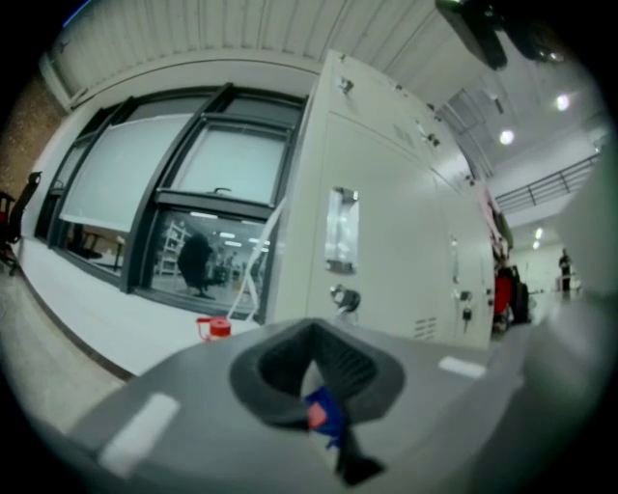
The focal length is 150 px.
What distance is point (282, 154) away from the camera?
1.010 m

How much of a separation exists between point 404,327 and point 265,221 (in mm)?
875

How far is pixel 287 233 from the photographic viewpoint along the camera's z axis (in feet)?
0.486

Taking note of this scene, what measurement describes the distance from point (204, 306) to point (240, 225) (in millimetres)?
539

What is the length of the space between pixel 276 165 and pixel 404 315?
1168 mm

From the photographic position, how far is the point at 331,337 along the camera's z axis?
8.5cm

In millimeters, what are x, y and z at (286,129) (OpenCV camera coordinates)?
(-203, -988, 1027)

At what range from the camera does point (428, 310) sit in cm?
19.1

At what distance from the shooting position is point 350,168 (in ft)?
0.631

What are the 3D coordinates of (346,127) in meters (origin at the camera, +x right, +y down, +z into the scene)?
(0.064, -0.212, 0.213)

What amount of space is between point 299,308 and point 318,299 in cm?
2.1

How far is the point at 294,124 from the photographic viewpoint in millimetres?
1022

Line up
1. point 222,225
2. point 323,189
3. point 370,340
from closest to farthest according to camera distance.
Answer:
1. point 370,340
2. point 323,189
3. point 222,225

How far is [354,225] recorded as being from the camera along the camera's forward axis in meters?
0.174

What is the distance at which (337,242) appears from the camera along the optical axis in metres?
0.162

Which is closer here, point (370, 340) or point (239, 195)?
point (370, 340)

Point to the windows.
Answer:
[126,183]

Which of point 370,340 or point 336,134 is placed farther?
point 336,134
